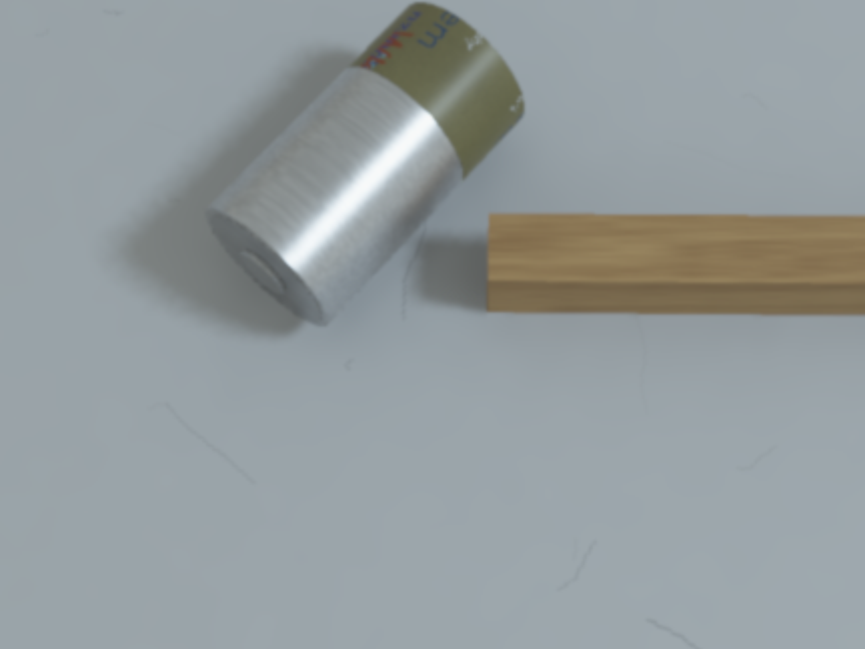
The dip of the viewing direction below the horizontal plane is 69°.
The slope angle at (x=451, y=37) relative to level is 2°.
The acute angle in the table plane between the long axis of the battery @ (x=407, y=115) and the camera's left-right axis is 49°.
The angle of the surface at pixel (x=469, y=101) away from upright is 48°.
